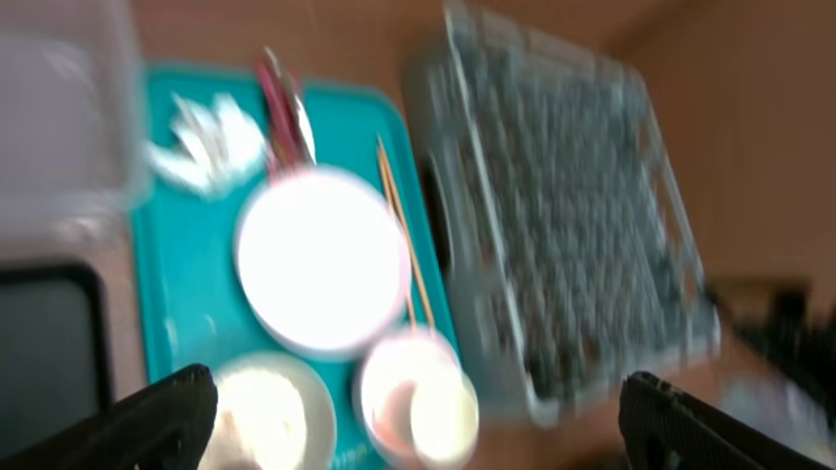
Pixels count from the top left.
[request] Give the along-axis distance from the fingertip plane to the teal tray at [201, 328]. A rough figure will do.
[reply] about 22 centimeters
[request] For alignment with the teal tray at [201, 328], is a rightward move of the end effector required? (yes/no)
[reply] no
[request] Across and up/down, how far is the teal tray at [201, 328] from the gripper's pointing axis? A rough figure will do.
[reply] 19 centimeters left, then 16 centimeters down
